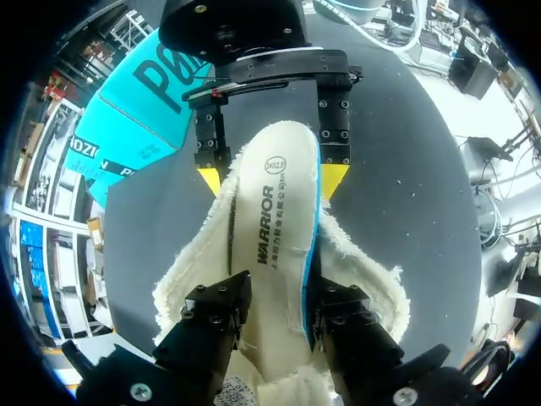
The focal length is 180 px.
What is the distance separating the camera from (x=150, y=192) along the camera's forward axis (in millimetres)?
223

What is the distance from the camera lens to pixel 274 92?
0.20 meters

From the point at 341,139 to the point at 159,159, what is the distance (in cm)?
26.8

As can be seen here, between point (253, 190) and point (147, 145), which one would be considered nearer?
point (253, 190)

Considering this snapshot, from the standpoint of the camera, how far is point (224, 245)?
0.379 feet

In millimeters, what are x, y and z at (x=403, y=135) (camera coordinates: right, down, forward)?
(131, -80, 144)

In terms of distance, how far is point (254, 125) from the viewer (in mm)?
191

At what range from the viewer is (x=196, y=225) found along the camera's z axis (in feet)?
0.61

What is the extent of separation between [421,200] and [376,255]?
0.07m

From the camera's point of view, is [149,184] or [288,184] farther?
[149,184]

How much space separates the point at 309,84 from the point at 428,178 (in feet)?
0.59

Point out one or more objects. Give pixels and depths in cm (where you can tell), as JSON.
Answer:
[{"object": "shoe", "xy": [363, 279], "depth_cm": 8.5}, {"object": "insole", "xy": [271, 254]}]

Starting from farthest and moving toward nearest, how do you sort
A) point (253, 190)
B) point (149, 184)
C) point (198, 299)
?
point (149, 184) > point (253, 190) > point (198, 299)

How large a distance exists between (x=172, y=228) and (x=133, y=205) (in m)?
0.13

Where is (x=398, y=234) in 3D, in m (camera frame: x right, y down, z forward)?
(0.104, 0.021, 0.131)

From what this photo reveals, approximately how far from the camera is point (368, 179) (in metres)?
0.15

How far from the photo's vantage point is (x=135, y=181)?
0.805ft

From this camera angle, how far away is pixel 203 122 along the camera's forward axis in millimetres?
119
